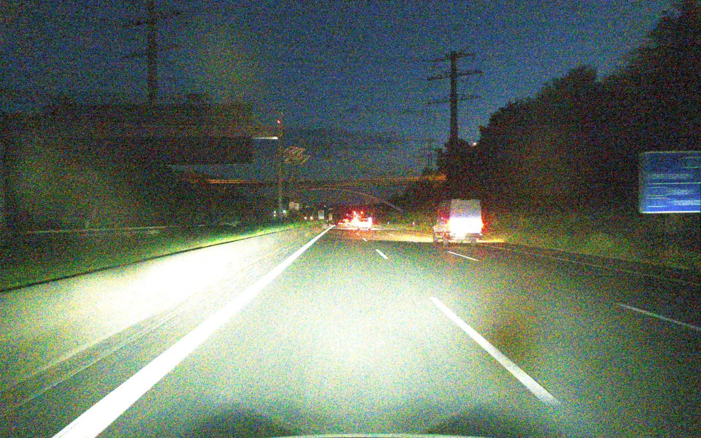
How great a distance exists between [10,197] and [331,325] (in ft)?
147

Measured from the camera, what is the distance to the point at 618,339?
7.60 metres

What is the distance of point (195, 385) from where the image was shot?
531 centimetres

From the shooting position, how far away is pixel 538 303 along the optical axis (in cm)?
1082

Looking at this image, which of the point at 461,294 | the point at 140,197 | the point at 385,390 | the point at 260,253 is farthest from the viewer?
the point at 140,197

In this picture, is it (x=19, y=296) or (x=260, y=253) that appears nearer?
(x=19, y=296)

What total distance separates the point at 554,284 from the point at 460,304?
15.3 ft

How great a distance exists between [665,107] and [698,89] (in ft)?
7.57

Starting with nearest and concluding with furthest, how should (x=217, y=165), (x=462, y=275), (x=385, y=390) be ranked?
(x=385, y=390) → (x=462, y=275) → (x=217, y=165)

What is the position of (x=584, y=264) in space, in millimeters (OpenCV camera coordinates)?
(8122, 1658, 20961)

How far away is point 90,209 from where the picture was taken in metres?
54.8

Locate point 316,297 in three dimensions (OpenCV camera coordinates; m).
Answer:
(-0.76, 1.49, 11.24)

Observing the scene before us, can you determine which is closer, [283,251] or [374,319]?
[374,319]

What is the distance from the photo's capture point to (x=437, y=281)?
1432 centimetres

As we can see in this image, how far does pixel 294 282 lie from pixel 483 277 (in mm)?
5103

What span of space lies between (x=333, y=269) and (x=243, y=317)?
8554 millimetres

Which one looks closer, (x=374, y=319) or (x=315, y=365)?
(x=315, y=365)

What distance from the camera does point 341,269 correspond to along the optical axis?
57.5 feet

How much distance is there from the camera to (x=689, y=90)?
40945 mm

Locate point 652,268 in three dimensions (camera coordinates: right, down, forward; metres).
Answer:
(9.81, 1.66, 19.54)

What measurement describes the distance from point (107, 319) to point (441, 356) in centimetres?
421

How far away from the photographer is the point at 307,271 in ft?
54.9

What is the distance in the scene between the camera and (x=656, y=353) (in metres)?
6.89
